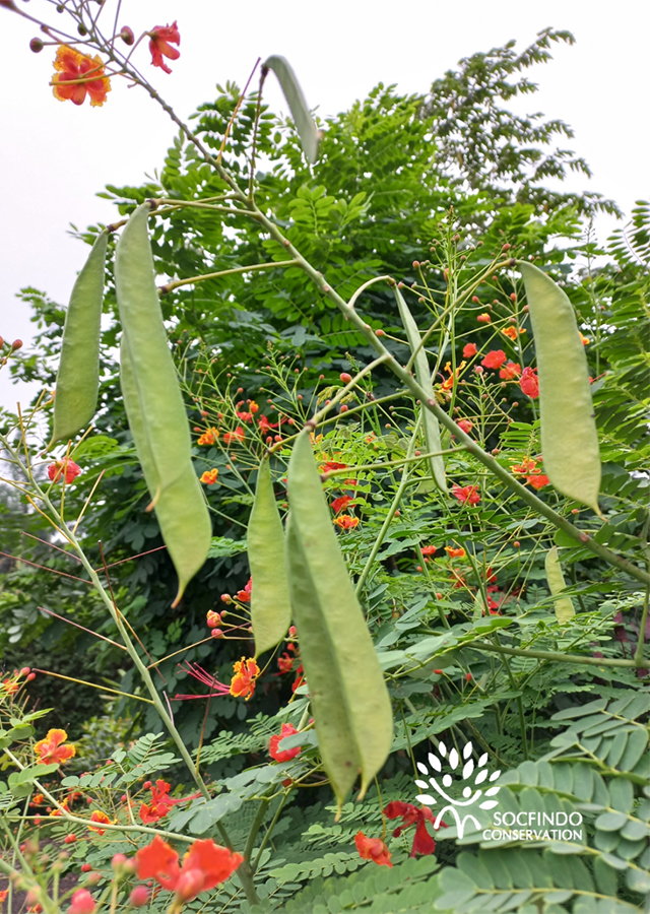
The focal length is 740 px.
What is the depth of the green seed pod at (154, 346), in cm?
25.9
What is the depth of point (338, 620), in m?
0.25
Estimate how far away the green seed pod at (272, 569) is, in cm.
31.4
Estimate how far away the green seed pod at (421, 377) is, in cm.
36.6
